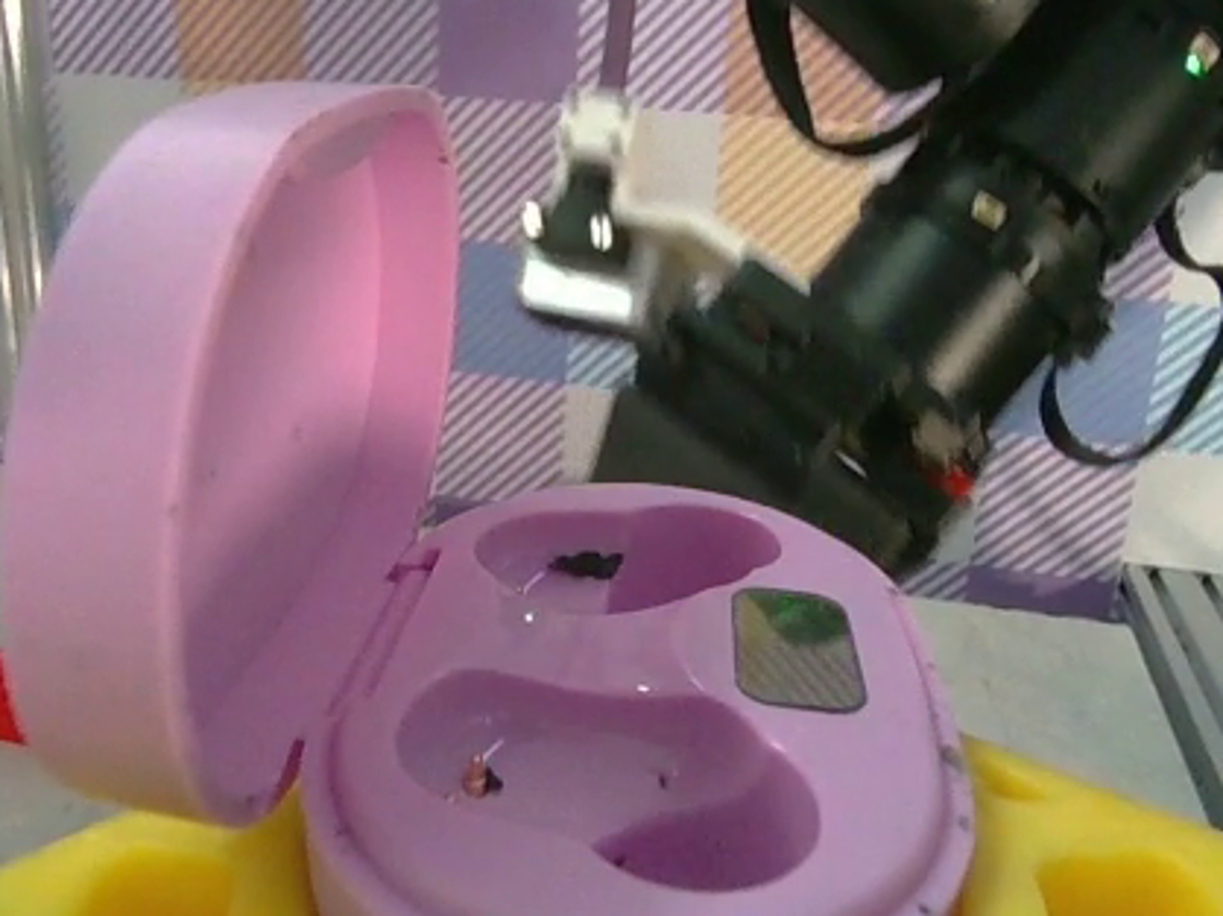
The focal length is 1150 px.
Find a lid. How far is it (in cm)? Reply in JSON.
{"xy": [220, 452], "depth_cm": 7.5}
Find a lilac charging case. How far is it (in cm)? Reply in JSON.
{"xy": [642, 812], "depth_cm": 6.8}
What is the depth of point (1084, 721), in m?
0.535
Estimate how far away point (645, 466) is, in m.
0.219
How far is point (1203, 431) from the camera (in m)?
0.668
